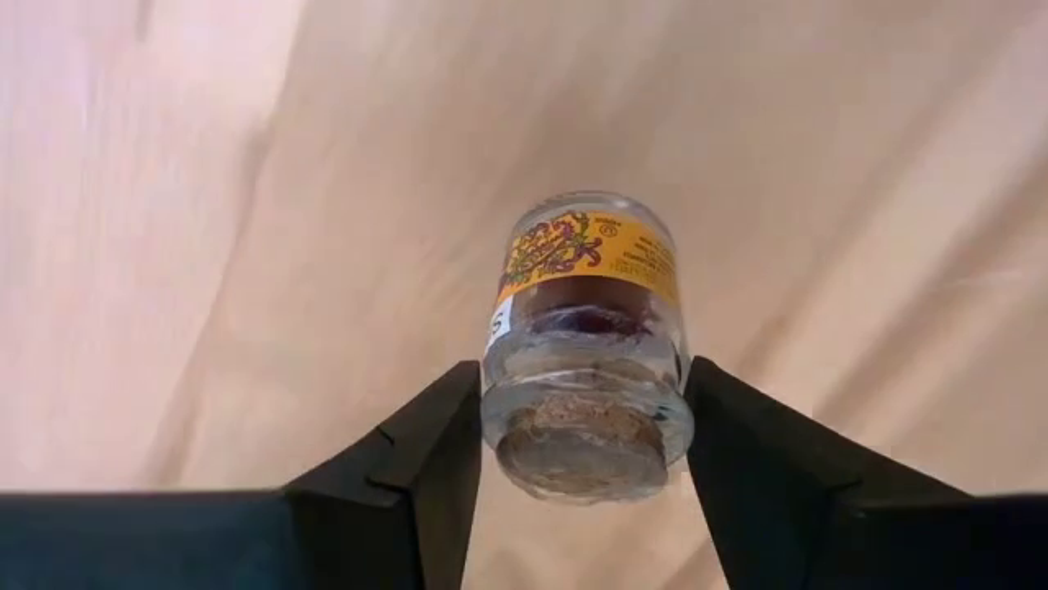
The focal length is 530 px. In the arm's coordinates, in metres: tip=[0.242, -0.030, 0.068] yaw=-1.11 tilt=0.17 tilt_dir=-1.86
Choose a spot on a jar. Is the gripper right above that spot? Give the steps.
Jar: pixel (583, 408)
Where the gripper would land: (577, 393)
Gap right in the image ≈ -0.004 m
Gap up in the image ≈ 0.015 m (measured in the arm's xy plane; from this camera angle, the point appears below the landing spot)
Image right, in the arm's axes = (cos(yaw), sin(yaw)) = (cos(-1.11), sin(-1.11)) = (0.445, -0.896)
Image up, in the arm's axes = (-sin(yaw), cos(yaw)) = (0.896, 0.445)
Move = gap right × image right + gap up × image up = -0.004 × (0.445, -0.896) + 0.015 × (0.896, 0.445) = (0.012, 0.010) m
Target = tip + move = (0.242, -0.030) + (0.012, 0.010) = (0.254, -0.020) m
Length of the move = √(0.012² + 0.010²) = 0.016 m
Lined up (within 0.02 m)? 0.016 < 0.02, so yes
